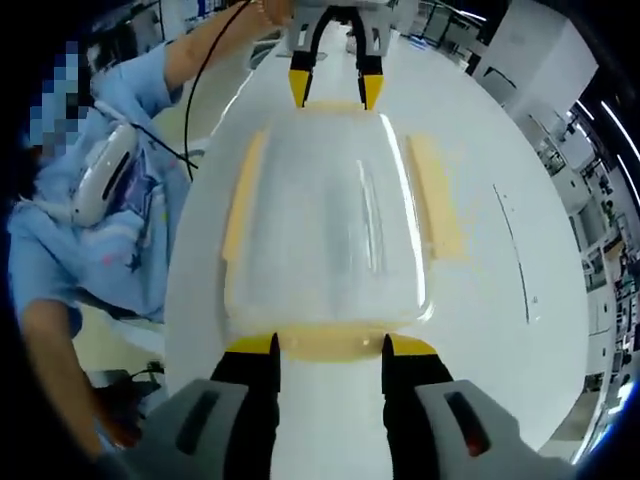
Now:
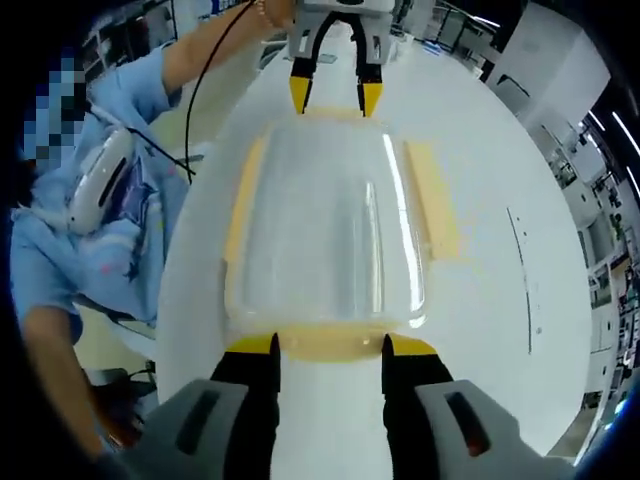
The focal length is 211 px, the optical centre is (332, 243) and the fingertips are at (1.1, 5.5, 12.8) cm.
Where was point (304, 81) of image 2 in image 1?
[304, 74]
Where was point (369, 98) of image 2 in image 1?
[370, 90]
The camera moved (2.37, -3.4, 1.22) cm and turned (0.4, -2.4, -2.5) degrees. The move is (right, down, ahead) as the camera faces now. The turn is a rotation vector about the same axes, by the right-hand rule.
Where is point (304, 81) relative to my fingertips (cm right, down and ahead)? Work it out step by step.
Match in image 1: (304, 74)
Lens distortion: too large to triangulate
Depth ≈ 16.6 cm
Right of the camera ≈ -2.8 cm
Down from the camera ≈ -16.4 cm
From the fingertips = (right, down, depth) - fingertips = (-2.8, -16.4, 16.6) - (1.1, 5.5, 12.8) = (-3.9, -21.9, 3.8) cm
Between the fingers? no
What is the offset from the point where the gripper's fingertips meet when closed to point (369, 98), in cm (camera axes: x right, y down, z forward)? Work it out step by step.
Match in image 1: (370, 90)
Lens distortion: too large to triangulate
Depth ≈ 18.0 cm
Right of the camera ≈ 3.9 cm
Down from the camera ≈ -15.2 cm
From the fingertips = (right, down, depth) - fingertips = (3.9, -15.2, 18.0) - (1.1, 5.5, 12.8) = (2.8, -20.7, 5.2) cm
Between the fingers? no
